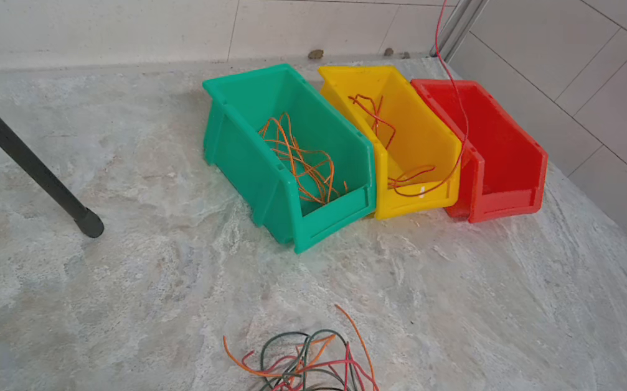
| pixel (440,312) range from camera (meters) | 0.436 |
| pixel (497,117) camera range (meters) | 0.585 |
| pixel (566,217) depth value (meters) | 0.628 |
| pixel (317,263) camera range (meters) | 0.417 |
| pixel (2,363) camera range (meters) | 0.256 |
| line length pixel (566,217) to pixel (317,263) (meters) | 0.399 |
